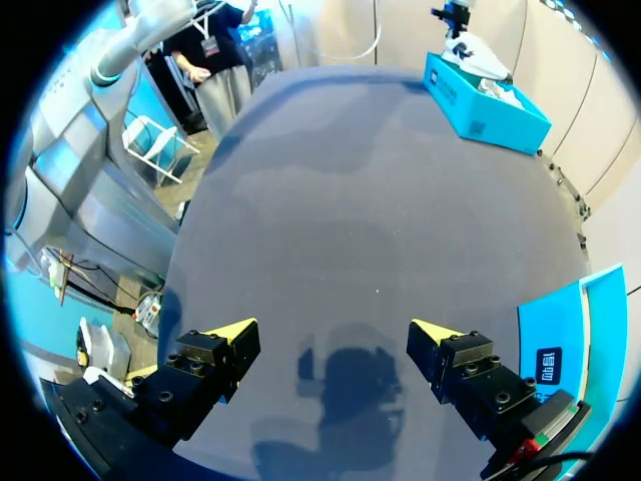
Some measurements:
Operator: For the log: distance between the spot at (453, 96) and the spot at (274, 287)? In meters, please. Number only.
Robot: 0.607
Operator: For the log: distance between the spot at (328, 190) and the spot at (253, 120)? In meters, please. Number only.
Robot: 0.383
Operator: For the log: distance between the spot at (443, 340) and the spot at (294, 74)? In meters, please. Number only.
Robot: 0.995
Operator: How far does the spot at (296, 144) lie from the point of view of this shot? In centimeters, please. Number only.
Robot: 42.9
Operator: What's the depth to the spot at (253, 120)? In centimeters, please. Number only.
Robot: 50.9
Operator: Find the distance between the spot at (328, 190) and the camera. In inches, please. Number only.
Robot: 14.3
